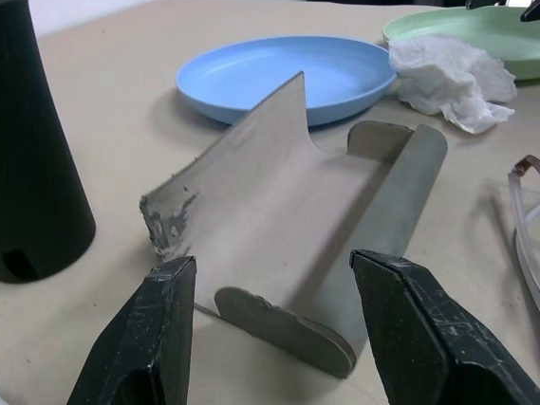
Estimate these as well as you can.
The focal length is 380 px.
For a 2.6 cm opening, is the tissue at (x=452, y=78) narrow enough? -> No
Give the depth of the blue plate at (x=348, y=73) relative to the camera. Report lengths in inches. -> 13.5 in
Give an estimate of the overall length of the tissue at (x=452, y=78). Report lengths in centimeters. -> 8.9 cm
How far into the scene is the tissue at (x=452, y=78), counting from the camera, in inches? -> 10.3 in
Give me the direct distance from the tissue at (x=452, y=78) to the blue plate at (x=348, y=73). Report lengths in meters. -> 0.102 m
